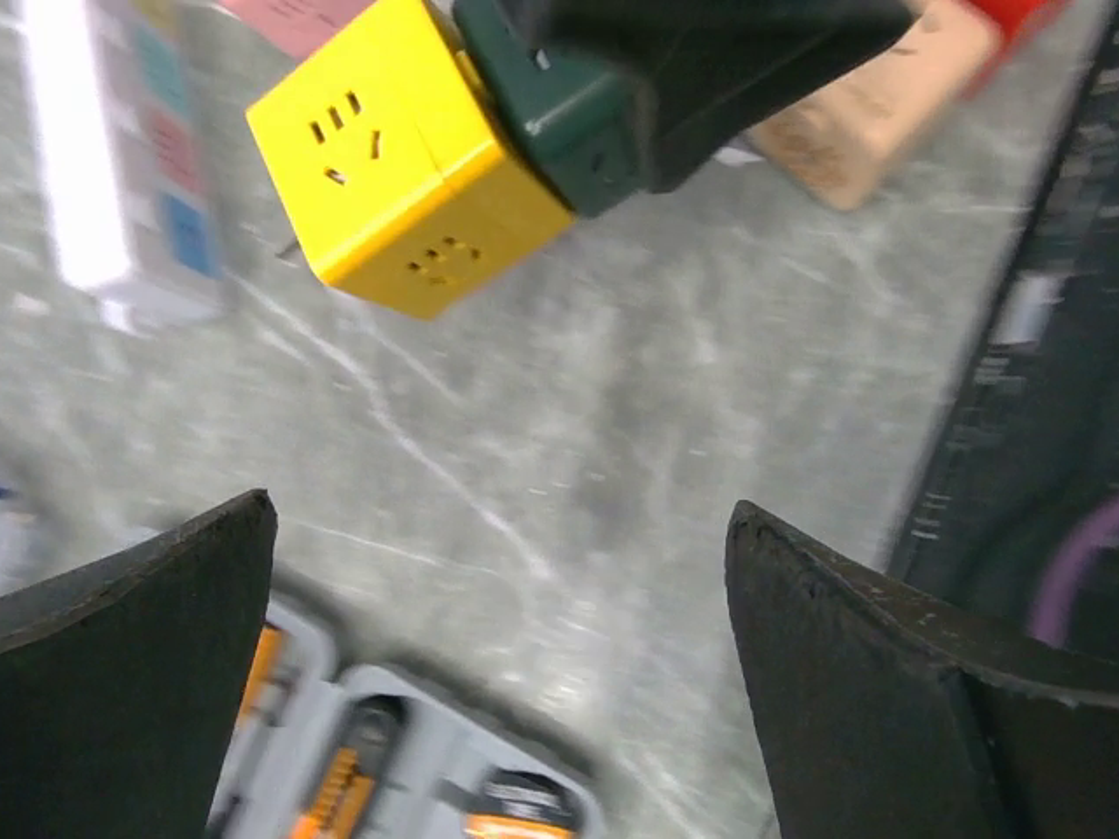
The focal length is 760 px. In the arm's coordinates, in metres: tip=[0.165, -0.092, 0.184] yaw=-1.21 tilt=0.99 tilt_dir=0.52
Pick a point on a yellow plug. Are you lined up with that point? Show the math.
Yellow plug: pixel (422, 210)
Spot straight below the gripper: (613, 499)
Gap right in the picture ≈ -0.028 m
Gap up in the picture ≈ 0.071 m
Picture right, in the arm's axes = (cos(yaw), sin(yaw)) = (cos(-1.21), sin(-1.21)) = (0.353, -0.936)
Picture up, in the arm's axes = (-sin(yaw), cos(yaw)) = (0.936, 0.353)
Move = gap right * picture right + gap up * picture up = -0.028 * (0.353, -0.936) + 0.071 * (0.936, 0.353) = (0.057, 0.051) m
Goal = tip + move = (0.165, -0.092) + (0.057, 0.051) = (0.222, -0.041) m
Length of the move = sqrt(0.057^2 + 0.051^2) = 0.076 m
Lined up (within 0.02 m)? 0.076 >= 0.02, so no
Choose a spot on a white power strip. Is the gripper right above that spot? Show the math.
White power strip: pixel (133, 236)
Spot straight below the gripper: (613, 499)
Gap right in the picture ≈ -0.186 m
Gap up in the picture ≈ 0.103 m
Picture right, in the arm's axes = (cos(yaw), sin(yaw)) = (cos(-1.21), sin(-1.21)) = (0.353, -0.936)
Picture up, in the arm's axes = (-sin(yaw), cos(yaw)) = (0.936, 0.353)
Move = gap right * picture right + gap up * picture up = -0.186 * (0.353, -0.936) + 0.103 * (0.936, 0.353) = (0.031, 0.210) m
Goal = tip + move = (0.165, -0.092) + (0.031, 0.210) = (0.196, 0.118) m
Length of the move = sqrt(0.031^2 + 0.210^2) = 0.212 m
Lined up (within 0.02 m)? 0.212 >= 0.02, so no
